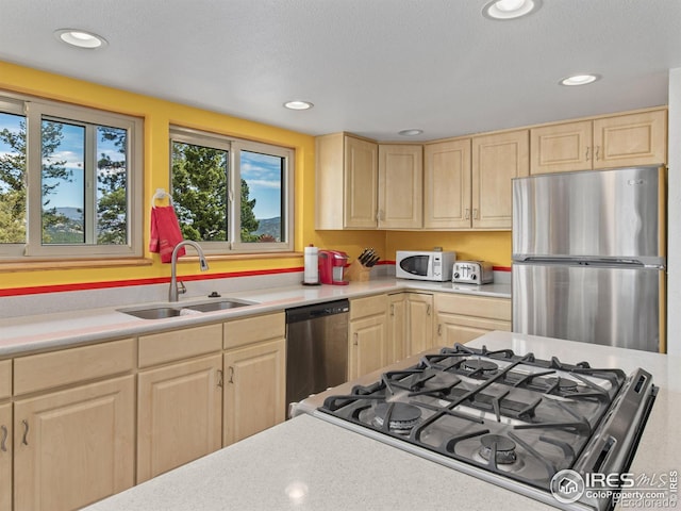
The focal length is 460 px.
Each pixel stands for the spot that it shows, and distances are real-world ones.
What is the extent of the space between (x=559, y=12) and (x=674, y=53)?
2.56 ft

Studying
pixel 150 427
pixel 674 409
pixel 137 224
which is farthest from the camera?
pixel 137 224

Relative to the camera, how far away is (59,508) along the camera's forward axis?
184 cm

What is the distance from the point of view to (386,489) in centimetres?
68

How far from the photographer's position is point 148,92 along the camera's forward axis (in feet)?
8.72

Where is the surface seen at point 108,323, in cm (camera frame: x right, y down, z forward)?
(-108, 32, 213)

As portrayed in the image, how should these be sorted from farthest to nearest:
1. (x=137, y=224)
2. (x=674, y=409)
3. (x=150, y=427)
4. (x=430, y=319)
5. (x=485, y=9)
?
(x=430, y=319)
(x=137, y=224)
(x=150, y=427)
(x=485, y=9)
(x=674, y=409)

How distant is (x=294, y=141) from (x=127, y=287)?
1.76 m

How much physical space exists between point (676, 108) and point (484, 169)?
4.82 ft

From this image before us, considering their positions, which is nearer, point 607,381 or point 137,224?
point 607,381

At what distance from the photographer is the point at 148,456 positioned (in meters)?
2.12

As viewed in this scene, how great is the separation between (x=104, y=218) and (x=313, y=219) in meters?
1.67

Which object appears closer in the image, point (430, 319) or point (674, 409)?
point (674, 409)

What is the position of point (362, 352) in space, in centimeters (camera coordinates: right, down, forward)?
(16, 71, 331)

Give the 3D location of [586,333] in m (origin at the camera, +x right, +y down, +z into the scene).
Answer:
(1.49, 0.47, 2.76)

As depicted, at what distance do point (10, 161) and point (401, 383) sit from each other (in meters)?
2.34

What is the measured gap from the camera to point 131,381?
2.04m

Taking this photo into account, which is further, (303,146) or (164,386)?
(303,146)

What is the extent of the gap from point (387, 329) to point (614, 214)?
171 centimetres

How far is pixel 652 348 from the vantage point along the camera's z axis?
256cm

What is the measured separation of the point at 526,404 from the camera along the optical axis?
1.00 metres

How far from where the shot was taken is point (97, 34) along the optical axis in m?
1.91

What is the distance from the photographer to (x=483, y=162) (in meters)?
3.64
